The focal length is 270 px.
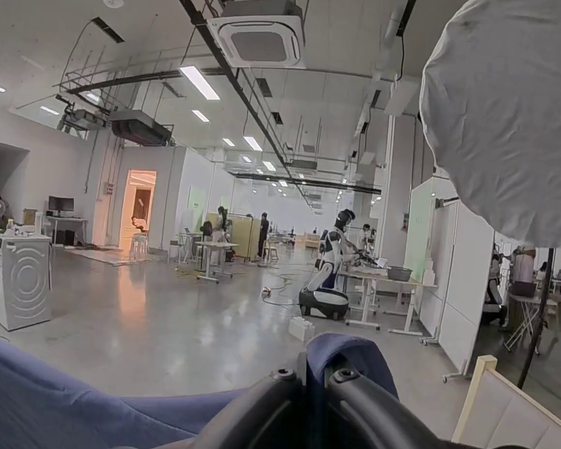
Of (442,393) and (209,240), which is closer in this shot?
(442,393)

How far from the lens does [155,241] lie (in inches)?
269.74

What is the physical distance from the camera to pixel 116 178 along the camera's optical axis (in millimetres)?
7122

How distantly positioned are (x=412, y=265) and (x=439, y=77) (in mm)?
3422

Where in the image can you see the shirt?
(334,352)

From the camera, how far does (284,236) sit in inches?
276.95

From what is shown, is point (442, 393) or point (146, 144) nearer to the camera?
point (442, 393)

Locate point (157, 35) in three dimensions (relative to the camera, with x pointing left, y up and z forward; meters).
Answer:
(2.721, 3.966, 4.615)

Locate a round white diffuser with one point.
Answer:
(551, 113)

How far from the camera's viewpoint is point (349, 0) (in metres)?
3.535

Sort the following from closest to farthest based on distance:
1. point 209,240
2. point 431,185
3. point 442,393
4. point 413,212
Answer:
point 442,393 < point 431,185 < point 413,212 < point 209,240

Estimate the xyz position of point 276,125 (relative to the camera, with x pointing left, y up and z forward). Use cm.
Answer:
(15.9, 295.6, 792.2)

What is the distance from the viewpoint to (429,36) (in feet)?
12.080

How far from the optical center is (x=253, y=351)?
252.1 cm

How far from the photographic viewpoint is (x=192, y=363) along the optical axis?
212.4 centimetres

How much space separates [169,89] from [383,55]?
5615 millimetres

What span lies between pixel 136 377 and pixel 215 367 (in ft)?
2.252

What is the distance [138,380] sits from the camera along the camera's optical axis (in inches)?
66.70

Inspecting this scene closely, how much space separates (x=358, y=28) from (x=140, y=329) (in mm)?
5789
